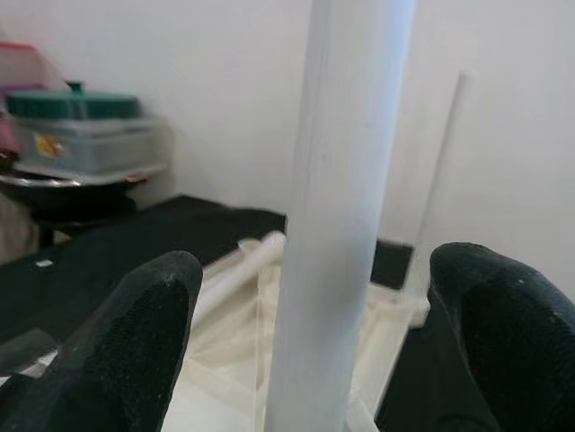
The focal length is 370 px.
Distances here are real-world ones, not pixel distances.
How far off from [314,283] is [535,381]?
0.053m

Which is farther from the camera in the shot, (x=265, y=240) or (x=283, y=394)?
(x=265, y=240)

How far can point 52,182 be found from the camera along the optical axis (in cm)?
78.6

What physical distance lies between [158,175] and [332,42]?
0.954 meters

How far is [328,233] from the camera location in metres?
0.099

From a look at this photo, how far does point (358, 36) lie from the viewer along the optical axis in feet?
0.309

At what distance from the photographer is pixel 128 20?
84.5 centimetres

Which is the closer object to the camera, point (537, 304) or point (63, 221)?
point (537, 304)

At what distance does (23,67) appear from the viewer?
2.973ft

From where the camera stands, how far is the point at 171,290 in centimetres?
7.9

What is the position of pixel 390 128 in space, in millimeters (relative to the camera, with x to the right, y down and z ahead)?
(28, -25, 101)

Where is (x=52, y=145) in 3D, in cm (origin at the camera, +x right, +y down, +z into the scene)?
(-50.5, -15.5, 78.0)

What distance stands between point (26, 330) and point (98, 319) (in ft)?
1.803

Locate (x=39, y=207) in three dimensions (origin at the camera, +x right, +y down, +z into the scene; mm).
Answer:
(-541, -22, 790)

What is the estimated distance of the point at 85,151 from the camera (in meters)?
0.789

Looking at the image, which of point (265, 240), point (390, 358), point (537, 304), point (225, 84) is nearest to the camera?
point (537, 304)

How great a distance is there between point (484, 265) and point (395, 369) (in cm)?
39.8

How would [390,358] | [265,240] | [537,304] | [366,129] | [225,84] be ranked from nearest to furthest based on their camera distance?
[537,304] → [366,129] → [390,358] → [265,240] → [225,84]

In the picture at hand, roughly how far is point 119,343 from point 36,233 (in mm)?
913

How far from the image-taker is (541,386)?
0.207 ft

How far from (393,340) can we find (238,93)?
64.4 centimetres

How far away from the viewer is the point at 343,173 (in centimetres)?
9.7

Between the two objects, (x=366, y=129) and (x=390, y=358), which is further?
(x=390, y=358)
